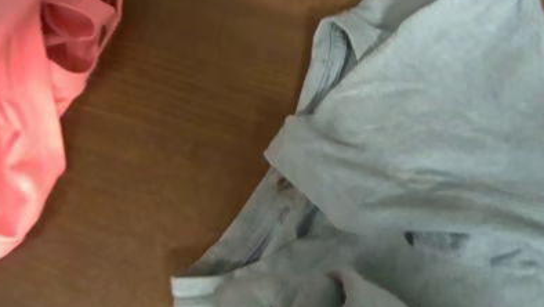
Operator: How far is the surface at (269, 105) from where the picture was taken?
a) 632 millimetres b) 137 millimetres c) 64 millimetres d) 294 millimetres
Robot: d)
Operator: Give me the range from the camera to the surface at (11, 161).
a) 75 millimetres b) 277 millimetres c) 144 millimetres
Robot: b)
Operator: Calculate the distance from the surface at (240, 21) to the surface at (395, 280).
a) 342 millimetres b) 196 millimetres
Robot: b)
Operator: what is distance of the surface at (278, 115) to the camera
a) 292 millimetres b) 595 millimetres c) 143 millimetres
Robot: a)
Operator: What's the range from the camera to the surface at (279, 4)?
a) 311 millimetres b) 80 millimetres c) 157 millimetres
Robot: a)
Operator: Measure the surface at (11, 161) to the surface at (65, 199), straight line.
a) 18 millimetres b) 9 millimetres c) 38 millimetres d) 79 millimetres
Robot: c)
